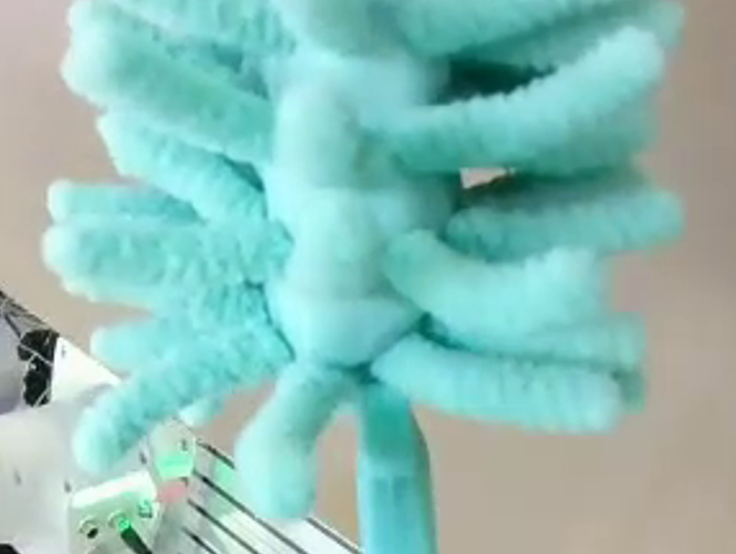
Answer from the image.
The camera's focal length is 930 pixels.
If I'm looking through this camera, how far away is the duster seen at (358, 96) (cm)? 9.8 cm
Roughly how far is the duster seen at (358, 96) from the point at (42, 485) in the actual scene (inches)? 28.0 in
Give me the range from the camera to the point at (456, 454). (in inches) 16.3 in
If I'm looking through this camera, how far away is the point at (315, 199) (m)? 0.100 m
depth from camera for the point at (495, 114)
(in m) 0.100 m
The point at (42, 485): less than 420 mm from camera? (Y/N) N
